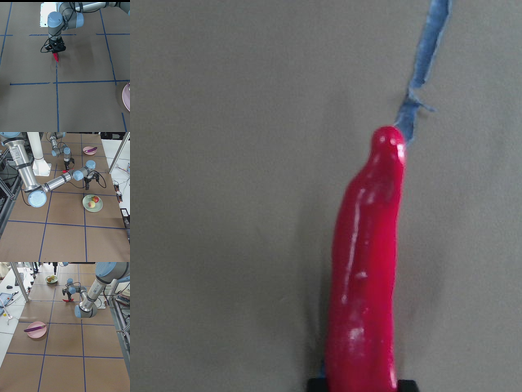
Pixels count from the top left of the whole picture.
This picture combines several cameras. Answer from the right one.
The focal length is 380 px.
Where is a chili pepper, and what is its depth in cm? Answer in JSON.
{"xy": [368, 270], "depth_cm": 14.2}
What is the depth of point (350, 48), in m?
0.157
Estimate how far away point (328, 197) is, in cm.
15.8
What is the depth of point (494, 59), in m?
0.161
